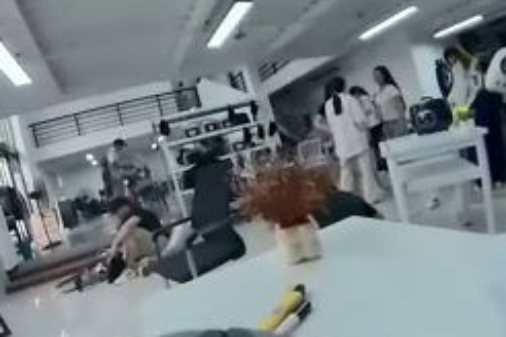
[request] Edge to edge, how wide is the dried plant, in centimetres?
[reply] 14.8
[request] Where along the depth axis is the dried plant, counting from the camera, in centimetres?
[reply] 61.1
